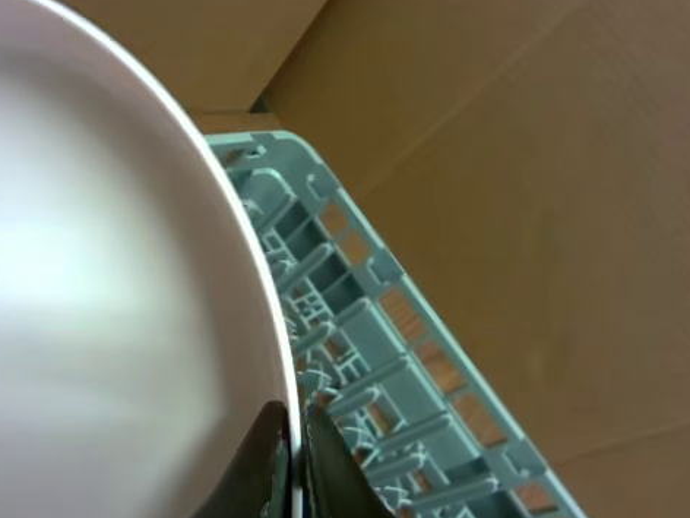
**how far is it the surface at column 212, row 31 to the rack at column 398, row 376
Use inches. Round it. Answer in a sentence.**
The segment joining the surface at column 212, row 31 and the rack at column 398, row 376 has a length of 14 inches.

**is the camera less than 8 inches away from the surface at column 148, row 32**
no

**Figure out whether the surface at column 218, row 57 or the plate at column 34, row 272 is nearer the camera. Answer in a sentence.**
In the depth comparison of the plate at column 34, row 272 and the surface at column 218, row 57, the closer one is the plate at column 34, row 272.

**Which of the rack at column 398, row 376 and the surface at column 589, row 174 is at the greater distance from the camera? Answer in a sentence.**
For the rack at column 398, row 376 versus the surface at column 589, row 174, the deeper object is the surface at column 589, row 174.

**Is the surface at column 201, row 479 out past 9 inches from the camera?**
no

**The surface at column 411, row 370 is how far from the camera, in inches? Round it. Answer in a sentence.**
As far as I can tell, the surface at column 411, row 370 is 15 inches from the camera.

